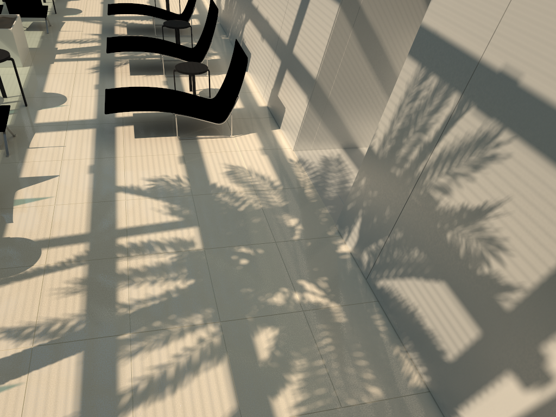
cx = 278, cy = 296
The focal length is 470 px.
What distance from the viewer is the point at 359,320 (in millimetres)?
4622

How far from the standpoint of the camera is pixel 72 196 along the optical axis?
230 inches

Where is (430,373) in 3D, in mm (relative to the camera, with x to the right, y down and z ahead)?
(1307, 661, 4048)

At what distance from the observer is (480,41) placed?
368cm

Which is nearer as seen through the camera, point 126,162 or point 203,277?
point 203,277

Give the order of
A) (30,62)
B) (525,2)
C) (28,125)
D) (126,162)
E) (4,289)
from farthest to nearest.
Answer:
(30,62) → (28,125) → (126,162) → (4,289) → (525,2)

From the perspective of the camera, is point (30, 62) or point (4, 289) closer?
point (4, 289)

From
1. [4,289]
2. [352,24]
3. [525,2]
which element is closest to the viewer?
[525,2]

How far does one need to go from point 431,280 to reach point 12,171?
5.45m

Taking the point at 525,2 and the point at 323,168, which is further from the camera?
the point at 323,168

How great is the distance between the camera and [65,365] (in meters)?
4.00

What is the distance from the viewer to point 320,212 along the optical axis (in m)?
5.98

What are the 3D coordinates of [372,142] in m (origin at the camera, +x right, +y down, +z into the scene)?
(1.01, -1.65, 5.07)

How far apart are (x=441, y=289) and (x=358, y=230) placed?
1.54 metres

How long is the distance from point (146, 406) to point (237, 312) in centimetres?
127

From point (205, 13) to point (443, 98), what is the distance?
10.9m

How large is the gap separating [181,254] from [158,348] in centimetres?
134

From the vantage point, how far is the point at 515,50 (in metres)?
3.36

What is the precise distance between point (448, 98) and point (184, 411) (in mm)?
3387

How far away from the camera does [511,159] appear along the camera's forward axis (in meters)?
3.35

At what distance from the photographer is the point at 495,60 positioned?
3528 mm

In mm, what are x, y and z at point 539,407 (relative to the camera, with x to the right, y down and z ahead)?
(1691, 717, 3061)

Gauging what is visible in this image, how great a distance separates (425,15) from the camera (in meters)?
4.31
